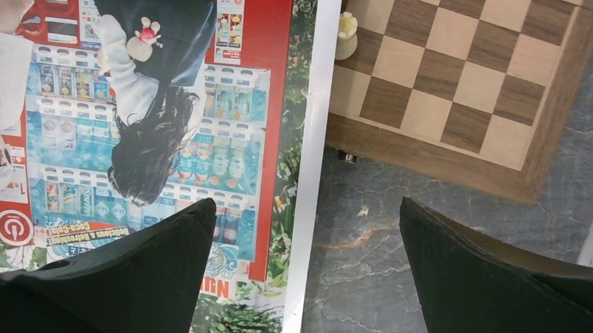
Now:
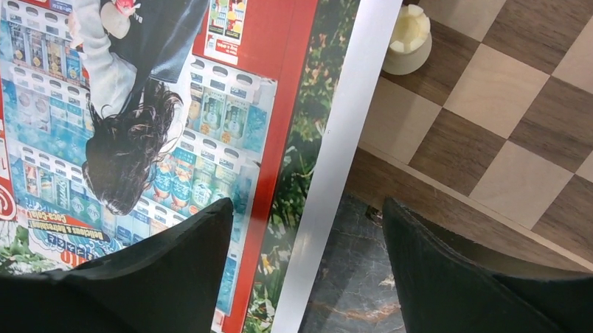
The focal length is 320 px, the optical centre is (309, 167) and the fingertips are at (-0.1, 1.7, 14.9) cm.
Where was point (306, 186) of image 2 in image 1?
[300, 134]
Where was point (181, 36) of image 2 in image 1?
[195, 52]
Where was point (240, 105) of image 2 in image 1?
[245, 91]
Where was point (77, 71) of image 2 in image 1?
[104, 92]
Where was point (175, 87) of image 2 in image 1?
[192, 88]
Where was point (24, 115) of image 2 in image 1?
[49, 138]
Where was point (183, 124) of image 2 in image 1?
[201, 115]
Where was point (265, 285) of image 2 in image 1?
[280, 221]
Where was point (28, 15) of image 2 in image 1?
[59, 55]
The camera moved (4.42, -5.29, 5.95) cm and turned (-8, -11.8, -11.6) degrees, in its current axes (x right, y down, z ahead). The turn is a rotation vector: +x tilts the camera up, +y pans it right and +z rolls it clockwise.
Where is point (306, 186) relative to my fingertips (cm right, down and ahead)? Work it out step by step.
In image 1: (300, 134)
Lens distortion: small
Corrected for the turn = (300, 134) rotated by (8, 11.8, 11.6) degrees = (379, 93)
Disparity in y = 93 - 186 = -93 px
Pixels from centre = 93 - 167 = -74 px
Depth = (focal length × move down - pixels from centre × move ahead) / disparity = (320 × (-5.29) - (-74) × 5.95) / (-93) = (-1692.8 - (-440.3)) / (-93) = -1252.5 / (-93) = 13.5 cm
Right of the camera = (x - centre x) × depth / focal length = (306 - 309) × 13.5 / 320 = -0.1 cm
Down from the camera = (y - centre y) × depth / focal length = (186 - 167) × 13.5 / 320 = 0.8 cm
From the fingertips = (right, down, depth) - fingertips = (-0.1, 0.8, 13.5) - (-0.1, 1.7, 14.9) = (0.0, -0.9, -1.4) cm
If I closed now, would that point be between the fingertips? maybe
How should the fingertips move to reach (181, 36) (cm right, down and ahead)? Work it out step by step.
In image 1: (195, 52)
Lens distortion: small
Corrected for the turn = (195, 52) rotated by (8, 11.8, 11.6) degrees = (290, -10)
Disparity in x = 290 - 181 = 109 px
Pixels from centre = 290 - 309 = -19 px
Depth = (focal length × move right - pixels from centre × move ahead) / disparity = (320 × 4.42 - (-19) × 5.95) / 109 = (1414.4 - (-113.05)) / 109 = 1527.45 / 109 = 14.0 cm
Right of the camera = (x - centre x) × depth / focal length = (181 - 309) × 14.0 / 320 = -5.6 cm
Down from the camera = (y - centre y) × depth / focal length = (36 - 167) × 14.0 / 320 = -5.7 cm
From the fingertips = (right, down, depth) - fingertips = (-5.6, -5.7, 14.0) - (-0.1, 1.7, 14.9) = (-5.5, -7.4, -0.9) cm
If I closed now, would that point be between the fingertips? no
